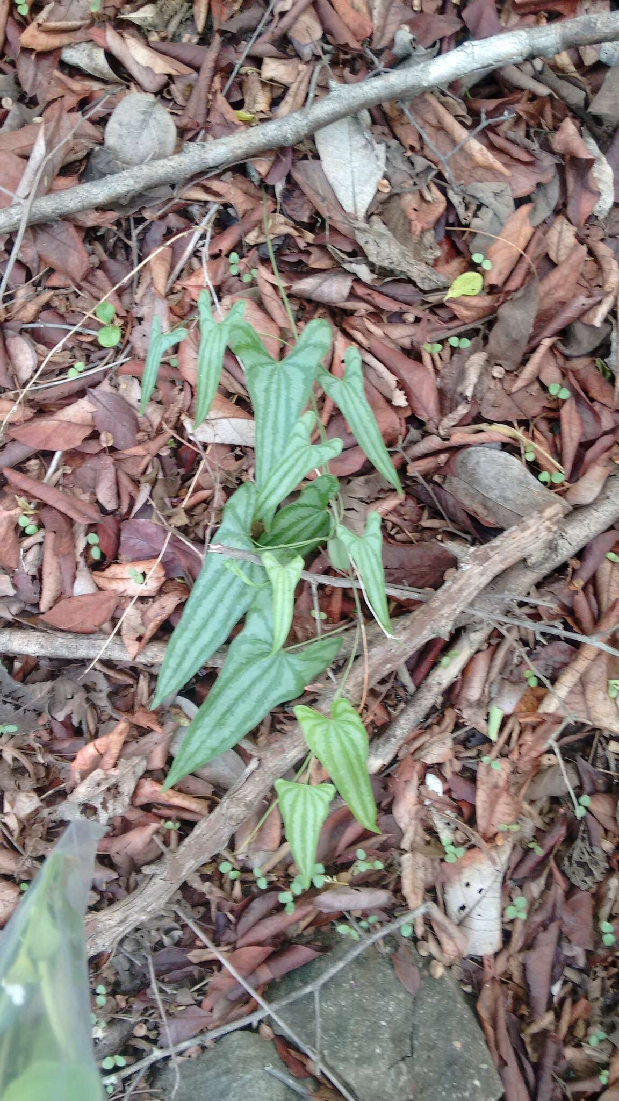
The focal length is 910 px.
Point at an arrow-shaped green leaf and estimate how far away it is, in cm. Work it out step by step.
Location: (214, 599)
Endpoints: (157, 705), (253, 485)
Apparent span = sqrt((253 - 157)^2 + (705 - 485)^2) = 240 px
Physical span ≈ 12.9 cm
Depth = focal length * physical span / apparent span = 910 * 12.9 / 240 = 48.9 cm
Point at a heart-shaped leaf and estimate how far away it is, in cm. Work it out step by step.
Location: (304, 819)
Endpoints: (303, 784), (306, 886)
Apparent span = sqrt((306 - 303)^2 + (886 - 784)^2) = 102 px
Physical span ≈ 4.8 cm
Depth = focal length * physical span / apparent span = 910 * 4.8 / 102 = 42.8 cm
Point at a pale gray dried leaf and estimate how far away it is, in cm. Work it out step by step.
Location: (496, 487)
Endpoints: (450, 468), (568, 511)
Apparent span = sqrt((568 - 450)^2 + (511 - 468)^2) = 126 px
Physical span ≈ 7.7 cm
Depth = focal length * physical span / apparent span = 910 * 7.7 / 126 = 55.6 cm
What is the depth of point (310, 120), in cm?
55.6
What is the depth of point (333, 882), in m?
0.557
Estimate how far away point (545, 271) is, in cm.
58.0
